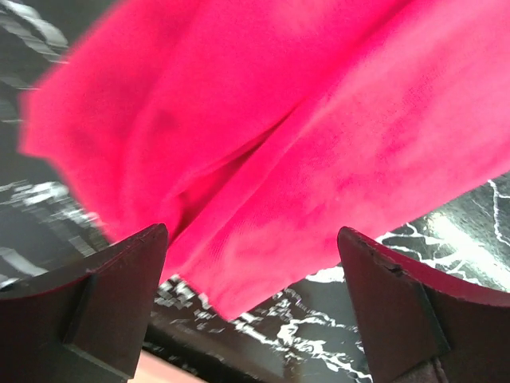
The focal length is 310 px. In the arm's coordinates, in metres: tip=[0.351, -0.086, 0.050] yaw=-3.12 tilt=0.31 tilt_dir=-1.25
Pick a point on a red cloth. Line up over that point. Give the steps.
Red cloth: pixel (257, 127)
Where the gripper would land: (259, 190)
Error right in the picture ≈ -0.001 m
Error up in the picture ≈ 0.039 m
Picture right, in the arm's axes = (cos(yaw), sin(yaw)) = (cos(-3.12), sin(-3.12)) = (-1.000, -0.022)
Picture up, in the arm's axes = (-sin(yaw), cos(yaw)) = (0.022, -1.000)
Move = error right × picture right + error up × picture up = -0.001 × (-1.000, -0.022) + 0.039 × (0.022, -1.000) = (0.002, -0.039) m
Target = tip + move = (0.351, -0.086) + (0.002, -0.039) = (0.353, -0.125) m
Length of the move = √(0.002² + (-0.039)²) = 0.039 m
Already lined up (within 0.02 m)? 0.039 ≥ 0.02, so no
